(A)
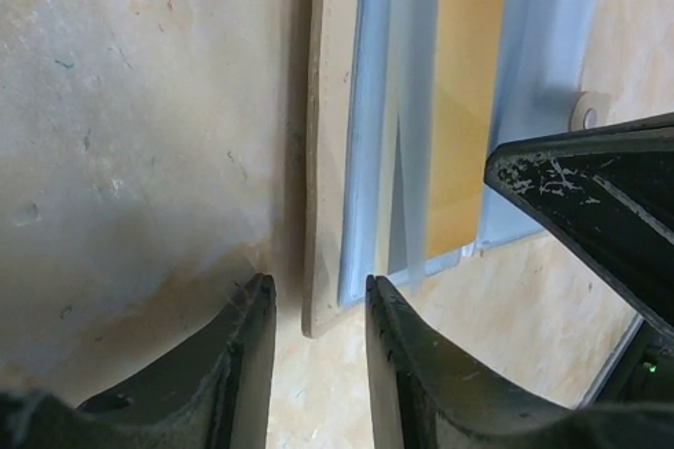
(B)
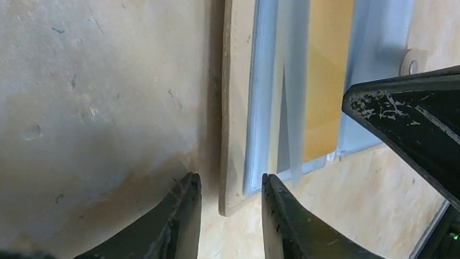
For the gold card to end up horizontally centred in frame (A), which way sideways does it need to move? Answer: left
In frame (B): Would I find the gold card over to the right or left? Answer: right
